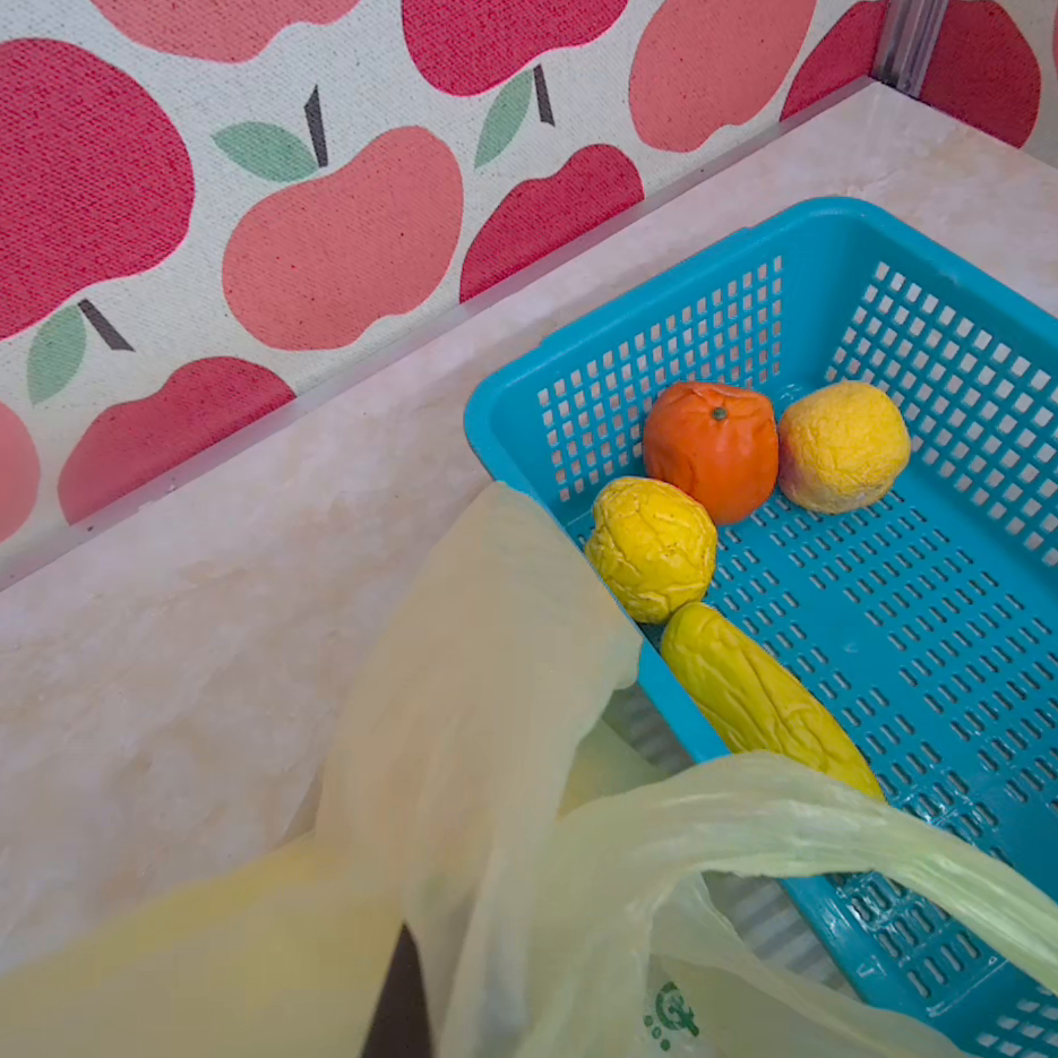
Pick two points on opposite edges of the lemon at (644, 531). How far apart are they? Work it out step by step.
Real size: about 6.9 cm
Edges: (608, 483), (695, 600)
Size in pixels = sqrt((695 - 608)^2 + (600 - 483)^2) = 146 px
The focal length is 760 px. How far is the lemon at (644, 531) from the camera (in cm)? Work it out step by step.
Distance from the camera = focal length * real size / size in pixels = 760 * 6.9 / 146 = 35.9 cm
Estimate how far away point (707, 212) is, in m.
0.603
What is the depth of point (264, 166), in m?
0.475
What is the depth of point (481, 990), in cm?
7.5
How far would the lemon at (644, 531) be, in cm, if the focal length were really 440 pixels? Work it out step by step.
Distance from the camera = focal length * real size / size in pixels = 440 * 6.9 / 146 = 20.8 cm
